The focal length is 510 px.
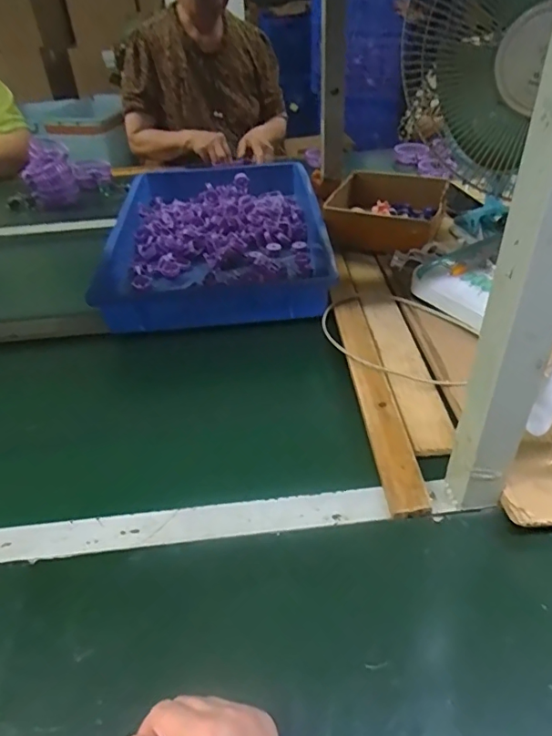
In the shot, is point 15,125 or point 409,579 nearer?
point 409,579

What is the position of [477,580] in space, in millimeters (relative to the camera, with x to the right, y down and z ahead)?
(179, 189, 451)

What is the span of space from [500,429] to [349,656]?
226mm

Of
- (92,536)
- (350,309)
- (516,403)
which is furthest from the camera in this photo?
(350,309)

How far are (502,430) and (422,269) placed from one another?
1.195 feet

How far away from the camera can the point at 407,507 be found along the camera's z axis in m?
0.499

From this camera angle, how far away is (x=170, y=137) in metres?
1.326

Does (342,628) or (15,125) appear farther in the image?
(15,125)

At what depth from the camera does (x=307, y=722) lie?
0.380m

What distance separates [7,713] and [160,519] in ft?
0.632

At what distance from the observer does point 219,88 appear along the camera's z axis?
1.356 metres

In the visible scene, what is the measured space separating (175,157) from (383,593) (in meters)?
1.260

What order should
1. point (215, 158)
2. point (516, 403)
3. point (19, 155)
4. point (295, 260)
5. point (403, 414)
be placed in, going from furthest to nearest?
1. point (19, 155)
2. point (215, 158)
3. point (295, 260)
4. point (403, 414)
5. point (516, 403)

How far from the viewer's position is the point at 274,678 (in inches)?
15.82

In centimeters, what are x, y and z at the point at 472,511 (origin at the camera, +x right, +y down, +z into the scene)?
(19.6, 14.3, 50.7)

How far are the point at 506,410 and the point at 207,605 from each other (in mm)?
306

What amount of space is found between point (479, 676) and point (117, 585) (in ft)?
1.029

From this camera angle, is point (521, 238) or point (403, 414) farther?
point (403, 414)

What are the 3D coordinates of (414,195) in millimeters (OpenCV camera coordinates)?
(278, -346, 1020)

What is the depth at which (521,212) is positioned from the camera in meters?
0.342

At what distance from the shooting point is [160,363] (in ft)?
2.539

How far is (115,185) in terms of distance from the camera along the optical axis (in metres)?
1.205

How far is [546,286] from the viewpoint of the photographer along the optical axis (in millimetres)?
346
